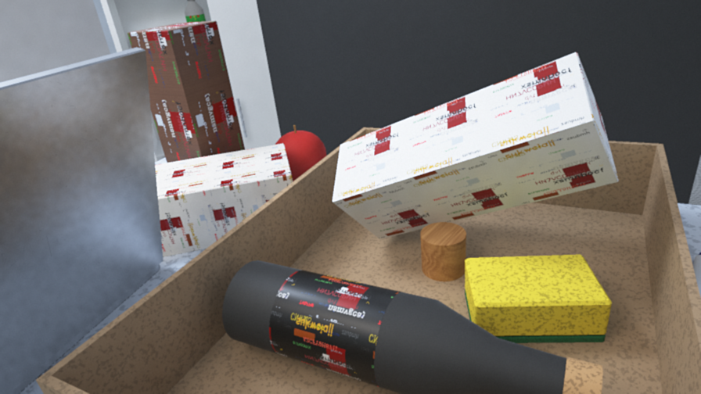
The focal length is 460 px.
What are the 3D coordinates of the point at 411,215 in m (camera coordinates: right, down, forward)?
(0.053, 0.016, 0.399)

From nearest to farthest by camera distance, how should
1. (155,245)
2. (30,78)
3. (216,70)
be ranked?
(30,78)
(155,245)
(216,70)

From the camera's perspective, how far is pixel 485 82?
0.805 meters

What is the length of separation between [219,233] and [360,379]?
252 millimetres

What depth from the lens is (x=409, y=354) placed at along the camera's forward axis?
0.844 ft

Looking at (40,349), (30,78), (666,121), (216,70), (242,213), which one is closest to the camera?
(30,78)

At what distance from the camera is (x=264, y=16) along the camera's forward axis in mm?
939

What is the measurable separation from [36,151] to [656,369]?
1.341 ft

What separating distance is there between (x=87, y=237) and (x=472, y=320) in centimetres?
29.2

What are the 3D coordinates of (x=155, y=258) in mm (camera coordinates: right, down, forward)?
(-187, 59, 440)

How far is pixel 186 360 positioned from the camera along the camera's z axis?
32.4cm

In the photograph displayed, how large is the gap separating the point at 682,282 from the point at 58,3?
31.54 inches

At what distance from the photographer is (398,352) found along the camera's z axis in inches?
10.24

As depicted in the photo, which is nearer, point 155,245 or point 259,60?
point 155,245

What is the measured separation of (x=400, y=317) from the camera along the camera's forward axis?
0.269m

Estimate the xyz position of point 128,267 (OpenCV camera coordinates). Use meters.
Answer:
(-0.196, 0.062, 0.405)

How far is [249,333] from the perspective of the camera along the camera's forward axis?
1.016 feet

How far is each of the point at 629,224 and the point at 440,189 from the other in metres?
0.208

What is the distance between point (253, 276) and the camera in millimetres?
320

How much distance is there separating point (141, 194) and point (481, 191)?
0.283 metres

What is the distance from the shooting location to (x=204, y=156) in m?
0.541

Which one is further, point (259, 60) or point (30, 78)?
point (259, 60)

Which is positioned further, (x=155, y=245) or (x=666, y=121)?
(x=666, y=121)
